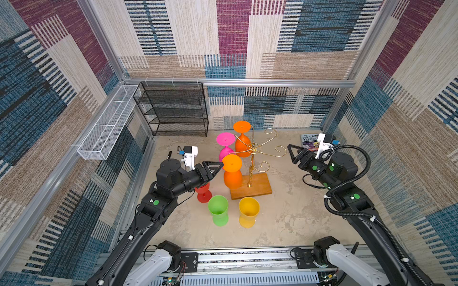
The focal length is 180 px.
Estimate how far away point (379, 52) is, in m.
0.804
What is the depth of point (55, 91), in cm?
59.0
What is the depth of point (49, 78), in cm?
56.8
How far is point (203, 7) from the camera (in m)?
0.723
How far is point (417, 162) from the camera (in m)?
0.647
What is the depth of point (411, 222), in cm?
67.9
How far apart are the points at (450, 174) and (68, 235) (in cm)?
125.6
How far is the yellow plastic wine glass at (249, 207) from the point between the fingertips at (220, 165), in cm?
25.9
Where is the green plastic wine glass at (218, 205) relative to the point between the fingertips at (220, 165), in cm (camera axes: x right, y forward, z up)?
-1.5, 12.4, -18.5
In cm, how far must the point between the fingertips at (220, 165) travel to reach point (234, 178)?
10.7
